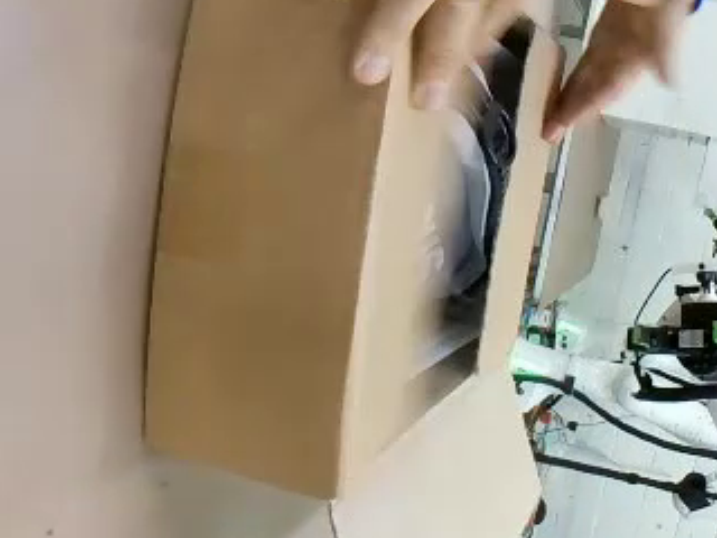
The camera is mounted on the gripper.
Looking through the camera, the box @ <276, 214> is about 334 millimetres away.
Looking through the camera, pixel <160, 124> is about 345 millimetres away.
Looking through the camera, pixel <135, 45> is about 318 millimetres away.
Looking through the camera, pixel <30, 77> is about 268 millimetres away.
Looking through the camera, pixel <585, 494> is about 3498 millimetres away.
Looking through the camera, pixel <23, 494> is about 300 millimetres away.
